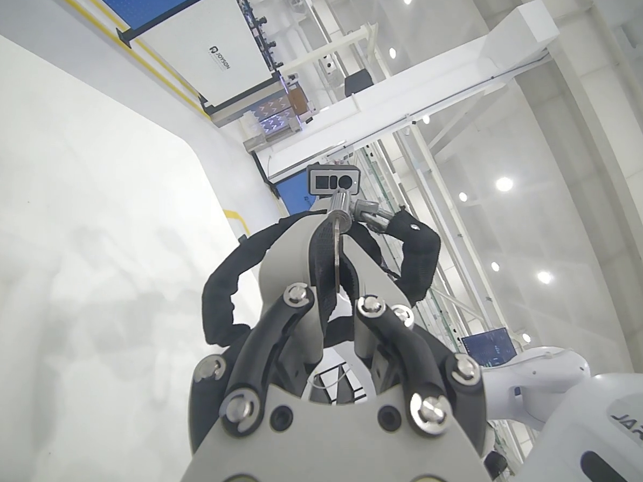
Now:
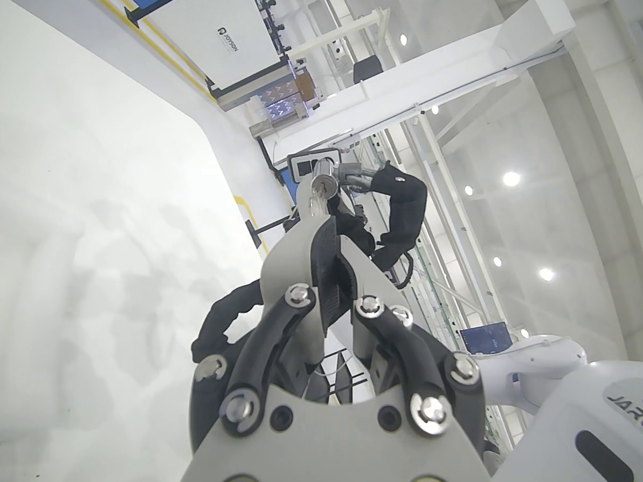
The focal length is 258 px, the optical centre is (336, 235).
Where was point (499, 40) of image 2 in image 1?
[485, 50]
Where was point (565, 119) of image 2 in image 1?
[554, 124]
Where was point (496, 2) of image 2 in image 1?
[481, 14]
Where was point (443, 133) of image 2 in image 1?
[435, 142]
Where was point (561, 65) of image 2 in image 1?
[547, 72]
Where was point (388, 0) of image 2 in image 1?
[376, 15]
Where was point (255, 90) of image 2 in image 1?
[248, 106]
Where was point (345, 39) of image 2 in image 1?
[335, 54]
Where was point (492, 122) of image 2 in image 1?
[482, 129]
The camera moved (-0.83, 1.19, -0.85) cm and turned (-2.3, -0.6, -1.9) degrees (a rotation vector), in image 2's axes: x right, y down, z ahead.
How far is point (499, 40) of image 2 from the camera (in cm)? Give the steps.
Match in image 1: (485, 50)
Lens distortion: too large to triangulate
Depth by eye ≈ 315.5 cm
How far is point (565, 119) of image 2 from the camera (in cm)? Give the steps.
Match in image 1: (554, 124)
Lens distortion: too large to triangulate
Depth by eye ≈ 324.1 cm
